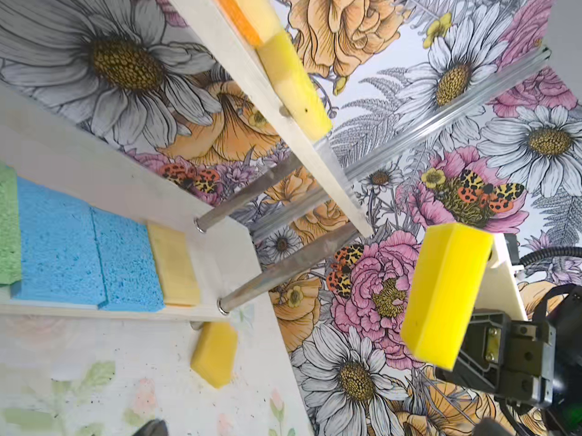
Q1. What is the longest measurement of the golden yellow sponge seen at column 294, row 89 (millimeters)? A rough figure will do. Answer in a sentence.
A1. The longest measurement of the golden yellow sponge seen at column 294, row 89 is around 77mm.

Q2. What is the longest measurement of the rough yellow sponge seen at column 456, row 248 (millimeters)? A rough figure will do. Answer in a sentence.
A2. The longest measurement of the rough yellow sponge seen at column 456, row 248 is around 85mm.

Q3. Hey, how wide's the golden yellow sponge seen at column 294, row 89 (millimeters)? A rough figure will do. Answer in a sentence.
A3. The breadth of the golden yellow sponge seen at column 294, row 89 is about 23mm.

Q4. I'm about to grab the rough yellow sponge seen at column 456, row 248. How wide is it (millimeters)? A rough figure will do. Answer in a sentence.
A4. The breadth of the rough yellow sponge seen at column 456, row 248 is about 41mm.

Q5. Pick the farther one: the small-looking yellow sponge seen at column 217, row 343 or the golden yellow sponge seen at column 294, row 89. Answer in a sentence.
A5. Looking at the small-looking yellow sponge seen at column 217, row 343 and the golden yellow sponge seen at column 294, row 89, the one further back is the small-looking yellow sponge.

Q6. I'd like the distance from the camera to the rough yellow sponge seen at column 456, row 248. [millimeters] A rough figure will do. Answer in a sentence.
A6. The rough yellow sponge seen at column 456, row 248 sits 201mm from the camera.

